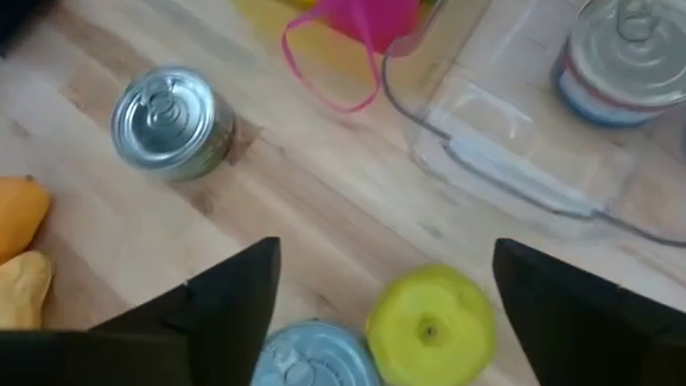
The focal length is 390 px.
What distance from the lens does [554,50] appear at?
28.8cm

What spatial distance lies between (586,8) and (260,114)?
0.800 ft

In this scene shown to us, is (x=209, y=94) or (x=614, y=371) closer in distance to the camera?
(x=614, y=371)

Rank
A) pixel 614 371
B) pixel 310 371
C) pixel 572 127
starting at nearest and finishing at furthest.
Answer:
pixel 614 371 < pixel 310 371 < pixel 572 127

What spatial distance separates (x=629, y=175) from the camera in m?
0.259

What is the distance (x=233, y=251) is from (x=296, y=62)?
0.162m

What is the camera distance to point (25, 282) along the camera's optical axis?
0.285 metres

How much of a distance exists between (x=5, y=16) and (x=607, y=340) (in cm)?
50.7

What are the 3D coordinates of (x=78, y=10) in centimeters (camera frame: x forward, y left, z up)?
(38.0, 26.0, 18.0)

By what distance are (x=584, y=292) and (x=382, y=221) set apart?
21.0 centimetres

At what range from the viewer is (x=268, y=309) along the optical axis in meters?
0.097

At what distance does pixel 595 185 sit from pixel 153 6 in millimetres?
407

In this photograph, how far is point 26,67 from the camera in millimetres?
374

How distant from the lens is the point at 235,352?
7.8 cm

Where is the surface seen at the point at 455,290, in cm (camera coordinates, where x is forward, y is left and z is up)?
(20.4, -5.9, -5.2)

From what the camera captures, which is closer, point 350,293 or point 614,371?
point 614,371

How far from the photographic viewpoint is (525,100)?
0.283 m

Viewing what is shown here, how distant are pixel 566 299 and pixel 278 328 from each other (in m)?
0.232

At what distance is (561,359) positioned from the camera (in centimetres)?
7.7

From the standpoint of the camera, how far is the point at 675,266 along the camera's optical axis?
24.2 centimetres

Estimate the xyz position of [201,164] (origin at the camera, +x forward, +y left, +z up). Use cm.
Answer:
(29.7, 10.8, 2.2)

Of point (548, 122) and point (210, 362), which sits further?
point (548, 122)

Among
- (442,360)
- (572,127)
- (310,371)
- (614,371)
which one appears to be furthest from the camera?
(572,127)
